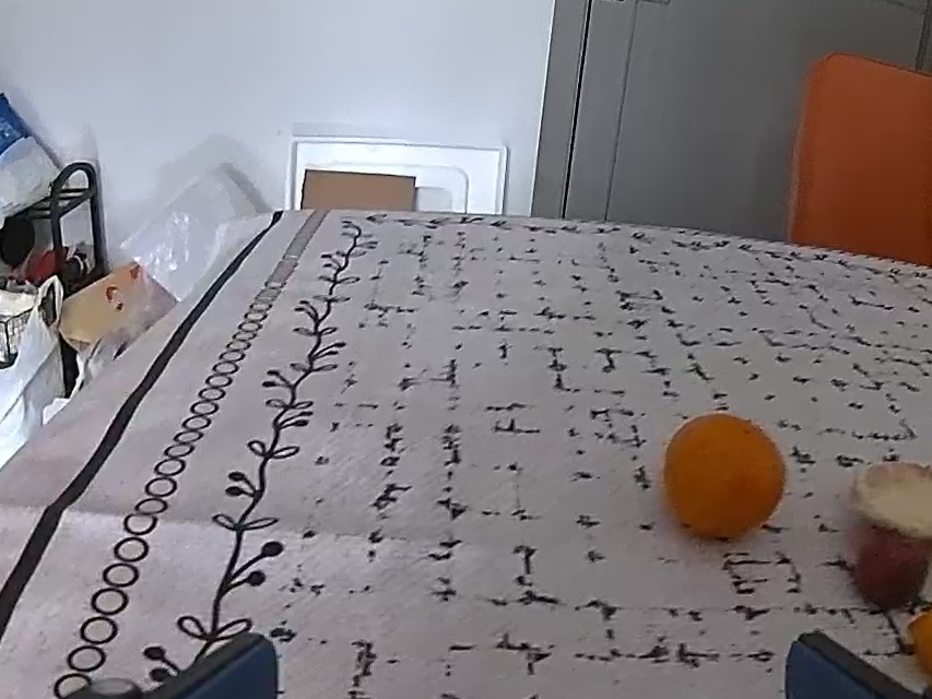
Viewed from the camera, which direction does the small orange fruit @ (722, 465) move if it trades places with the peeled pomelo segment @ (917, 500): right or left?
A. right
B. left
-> A
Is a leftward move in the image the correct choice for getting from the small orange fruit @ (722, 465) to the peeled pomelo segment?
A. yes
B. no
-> B
